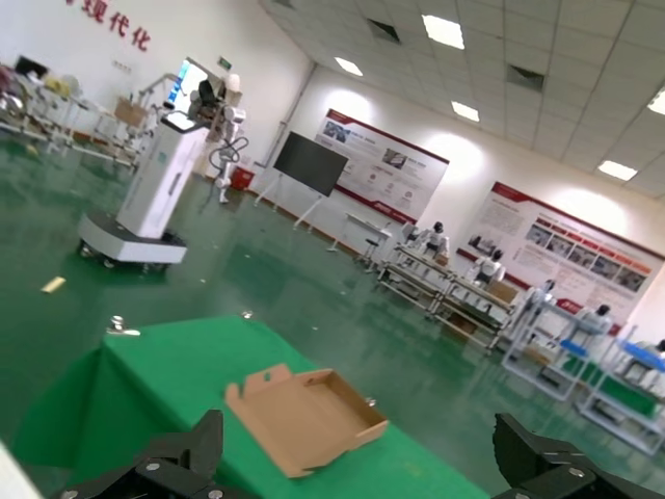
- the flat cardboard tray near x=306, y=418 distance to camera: 1.01 meters.
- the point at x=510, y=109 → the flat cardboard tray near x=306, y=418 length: 7.51 meters.
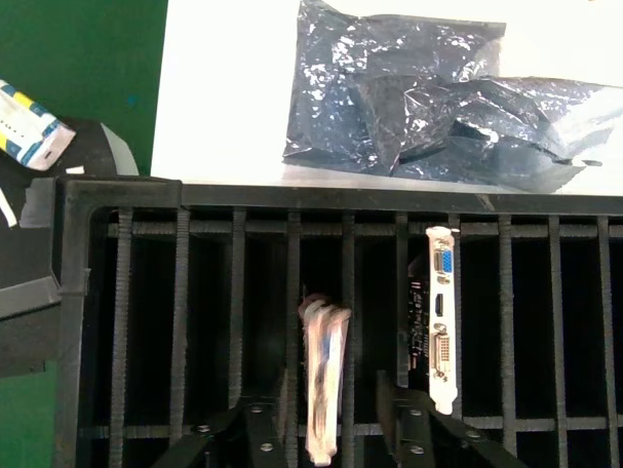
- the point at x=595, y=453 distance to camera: 0.28 meters.
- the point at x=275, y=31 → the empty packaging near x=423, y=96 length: 0.19 meters.
